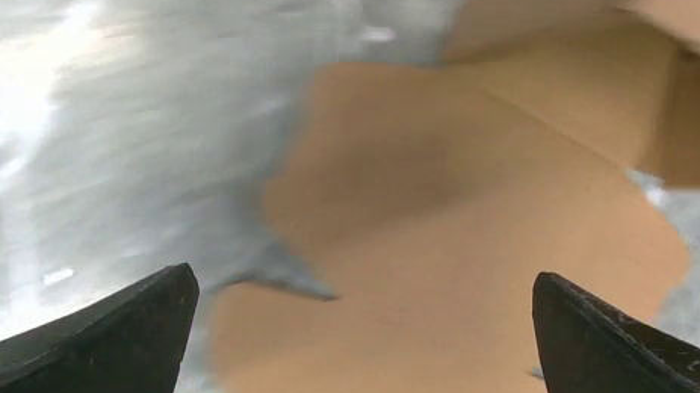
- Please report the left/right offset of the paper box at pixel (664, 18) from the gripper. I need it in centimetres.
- 7 centimeters to the right.
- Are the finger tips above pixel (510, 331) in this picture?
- Yes.
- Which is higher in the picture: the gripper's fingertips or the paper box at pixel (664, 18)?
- The paper box at pixel (664, 18).
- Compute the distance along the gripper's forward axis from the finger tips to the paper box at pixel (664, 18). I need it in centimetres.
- 4 centimeters.
